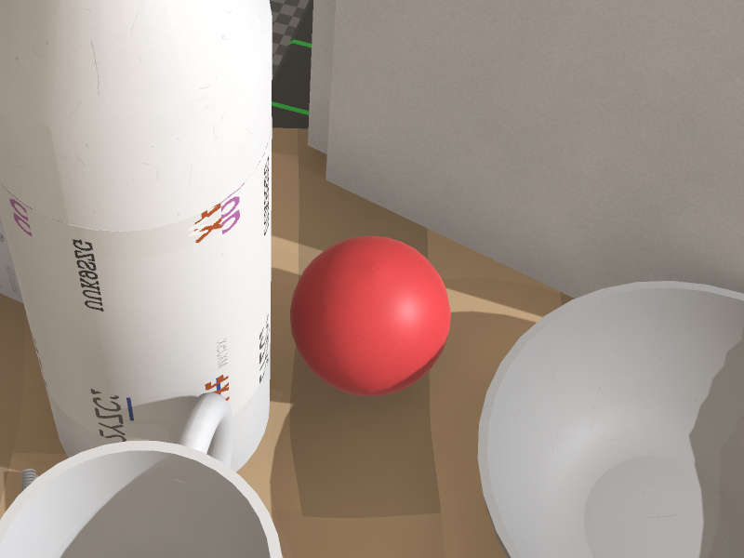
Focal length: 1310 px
1. Tell me how far into the scene the ball at (370, 315) sits, measured from the camera.
Around 43.5 cm
2. What's the distance to the mug at (146, 499) from the camera position?
Around 37.4 cm
3. Does the spot at (700, 185) appear closer to the camera than the spot at (274, 85) in this picture?
Yep
4. The spot at (157, 253) further away than the spot at (412, 527)?
Nope
5. Is the spot at (3, 60) more than 62 cm from where the picture was taken?
Nope
6. Give me the depth of the spot at (144, 399).
Around 39.2 cm
7. i need the depth for the spot at (82, 25)
Around 28.4 cm
